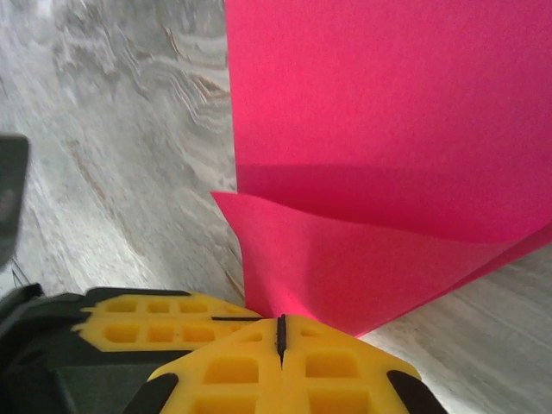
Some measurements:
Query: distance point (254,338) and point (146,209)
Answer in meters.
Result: 0.126 m
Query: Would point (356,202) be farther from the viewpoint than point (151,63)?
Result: no
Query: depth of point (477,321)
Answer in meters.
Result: 0.078 m
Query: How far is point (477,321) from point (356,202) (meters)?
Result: 0.041 m
